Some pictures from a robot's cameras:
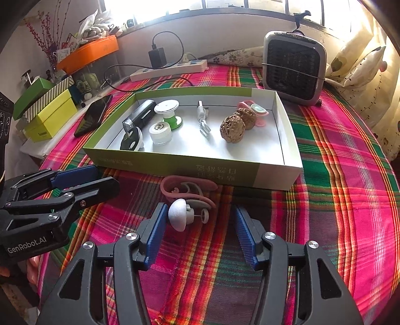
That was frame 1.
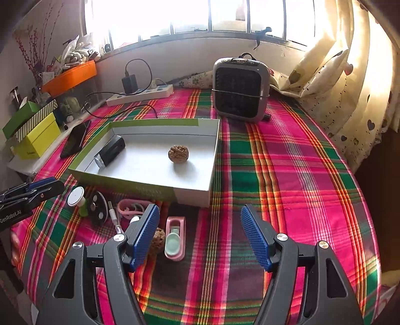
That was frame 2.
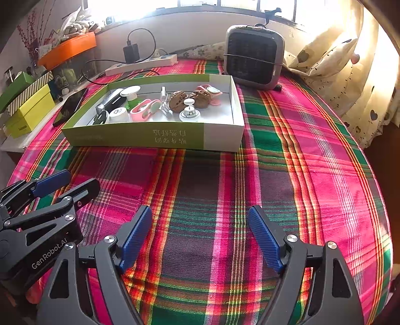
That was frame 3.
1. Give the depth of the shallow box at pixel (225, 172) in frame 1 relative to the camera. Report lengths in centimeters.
approximately 12.7 centimeters
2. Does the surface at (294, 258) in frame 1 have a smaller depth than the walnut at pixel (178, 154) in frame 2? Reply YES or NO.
YES
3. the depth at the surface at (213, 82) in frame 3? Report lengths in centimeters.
approximately 23.4 centimeters
